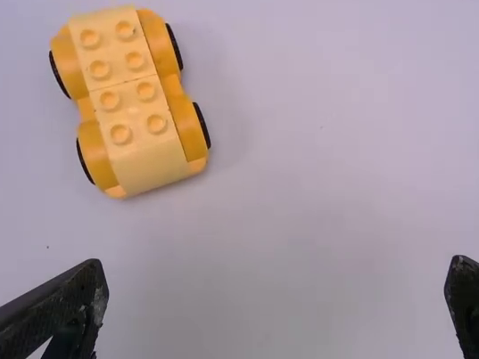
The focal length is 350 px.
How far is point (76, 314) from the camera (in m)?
0.08
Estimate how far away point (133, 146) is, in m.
0.16
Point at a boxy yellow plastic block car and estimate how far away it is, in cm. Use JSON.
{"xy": [144, 140], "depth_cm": 15.8}
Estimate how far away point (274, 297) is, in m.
0.19
